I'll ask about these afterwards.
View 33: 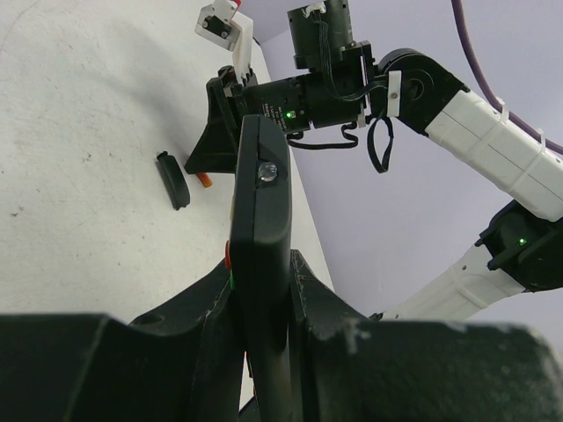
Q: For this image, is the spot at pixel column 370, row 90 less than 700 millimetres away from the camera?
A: Yep.
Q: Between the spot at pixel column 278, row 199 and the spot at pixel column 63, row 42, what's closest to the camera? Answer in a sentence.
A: Out of the spot at pixel column 278, row 199 and the spot at pixel column 63, row 42, closest to the camera is the spot at pixel column 278, row 199.
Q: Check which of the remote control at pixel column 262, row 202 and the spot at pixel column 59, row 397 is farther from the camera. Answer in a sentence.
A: Measured from the camera, the farther of the remote control at pixel column 262, row 202 and the spot at pixel column 59, row 397 is the remote control at pixel column 262, row 202.
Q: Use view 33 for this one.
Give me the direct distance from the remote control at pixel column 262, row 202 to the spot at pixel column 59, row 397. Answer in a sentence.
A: The Euclidean distance from the remote control at pixel column 262, row 202 to the spot at pixel column 59, row 397 measures 59 millimetres.
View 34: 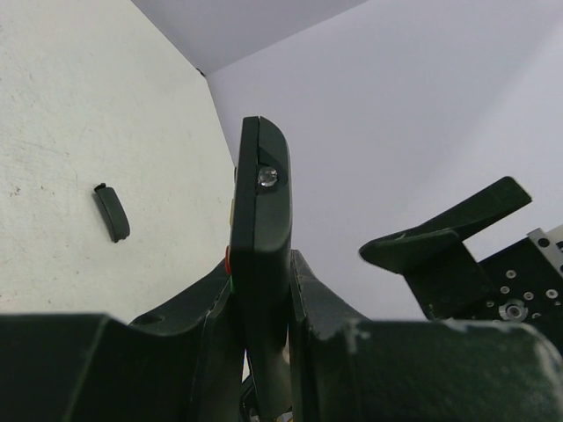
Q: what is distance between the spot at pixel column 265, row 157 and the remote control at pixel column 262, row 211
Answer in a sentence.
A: Measured point to point, the spot at pixel column 265, row 157 and the remote control at pixel column 262, row 211 are 18 millimetres apart.
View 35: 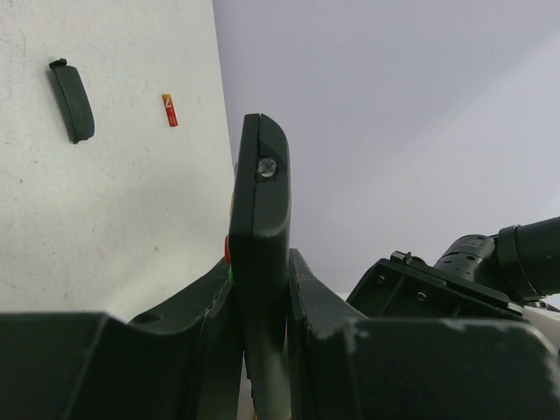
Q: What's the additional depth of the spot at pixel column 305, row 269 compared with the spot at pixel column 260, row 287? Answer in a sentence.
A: The range offset of the spot at pixel column 305, row 269 beyond the spot at pixel column 260, row 287 is 28 millimetres.
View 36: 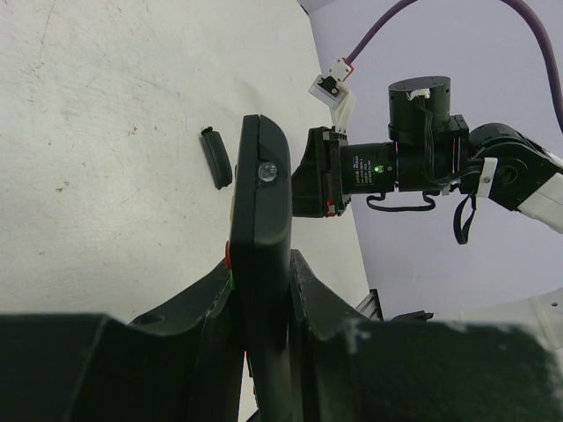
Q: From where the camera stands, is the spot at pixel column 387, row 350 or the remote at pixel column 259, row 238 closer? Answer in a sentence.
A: Between the remote at pixel column 259, row 238 and the spot at pixel column 387, row 350, the nearer to the camera turns out to be the spot at pixel column 387, row 350.
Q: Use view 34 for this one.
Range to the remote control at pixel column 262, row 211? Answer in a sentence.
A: Looking through the camera, the remote control at pixel column 262, row 211 is about 79 millimetres away.
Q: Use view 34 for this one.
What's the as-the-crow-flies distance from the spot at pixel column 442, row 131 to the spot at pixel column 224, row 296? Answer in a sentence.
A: Measured in 3D, the distance from the spot at pixel column 442, row 131 to the spot at pixel column 224, row 296 is 867 millimetres.
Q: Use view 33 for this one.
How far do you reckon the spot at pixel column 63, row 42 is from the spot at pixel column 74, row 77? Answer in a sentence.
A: Going straight from the spot at pixel column 63, row 42 to the spot at pixel column 74, row 77 covers 33 millimetres.
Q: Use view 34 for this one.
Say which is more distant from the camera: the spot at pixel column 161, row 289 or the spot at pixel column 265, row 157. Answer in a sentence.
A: Checking the spot at pixel column 161, row 289 against the spot at pixel column 265, row 157, the farther from the camera turns out to be the spot at pixel column 161, row 289.
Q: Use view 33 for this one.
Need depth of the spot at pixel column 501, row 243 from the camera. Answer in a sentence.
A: From the lens, the spot at pixel column 501, row 243 is about 407 millimetres away.
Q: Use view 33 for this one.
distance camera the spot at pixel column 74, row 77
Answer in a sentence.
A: From the lens, the spot at pixel column 74, row 77 is about 296 millimetres away.
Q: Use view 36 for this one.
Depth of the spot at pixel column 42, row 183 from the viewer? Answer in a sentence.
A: From where the picture was taken, the spot at pixel column 42, row 183 is about 201 millimetres away.
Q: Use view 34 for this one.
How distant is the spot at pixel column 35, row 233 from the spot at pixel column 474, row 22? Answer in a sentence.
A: The distance separating the spot at pixel column 474, row 22 and the spot at pixel column 35, row 233 is roughly 987 millimetres.
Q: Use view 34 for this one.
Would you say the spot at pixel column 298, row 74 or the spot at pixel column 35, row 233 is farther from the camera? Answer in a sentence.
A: Out of the spot at pixel column 298, row 74 and the spot at pixel column 35, row 233, the one further from the camera is the spot at pixel column 298, row 74.
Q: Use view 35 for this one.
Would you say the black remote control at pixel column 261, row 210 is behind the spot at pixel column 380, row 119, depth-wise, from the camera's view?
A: Nope.
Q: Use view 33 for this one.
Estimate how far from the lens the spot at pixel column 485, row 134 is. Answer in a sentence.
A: Seen from the camera, the spot at pixel column 485, row 134 lies at a depth of 330 millimetres.
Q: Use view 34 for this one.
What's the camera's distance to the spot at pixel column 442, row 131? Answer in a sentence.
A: The distance between the lens and the spot at pixel column 442, row 131 is 824 millimetres.
